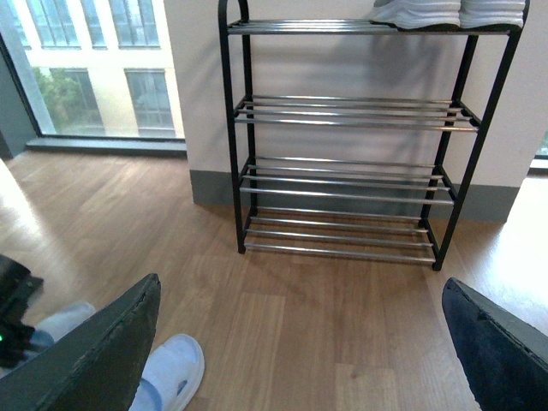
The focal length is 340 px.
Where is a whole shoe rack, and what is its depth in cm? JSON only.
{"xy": [278, 229], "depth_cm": 98.5}
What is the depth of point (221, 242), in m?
0.93
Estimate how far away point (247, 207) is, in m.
1.03
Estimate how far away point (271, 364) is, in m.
0.64
